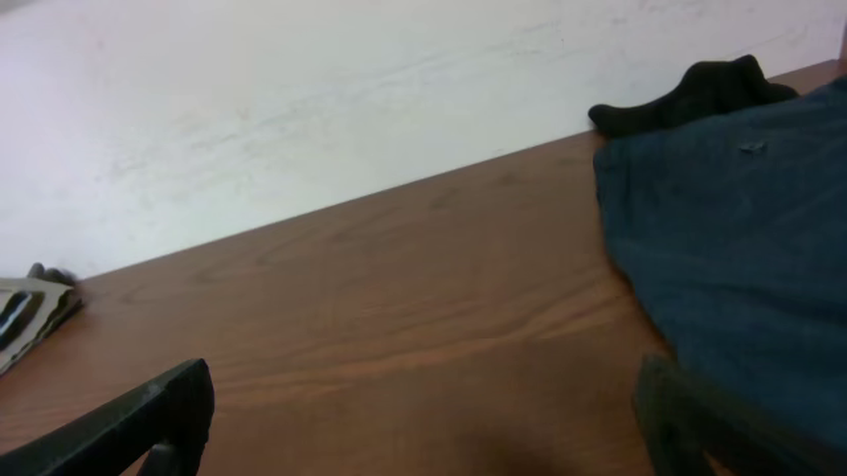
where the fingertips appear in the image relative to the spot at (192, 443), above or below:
above
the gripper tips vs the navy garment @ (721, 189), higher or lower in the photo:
lower
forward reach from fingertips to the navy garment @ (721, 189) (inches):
9
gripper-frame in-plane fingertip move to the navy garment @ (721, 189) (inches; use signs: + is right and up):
9, -1
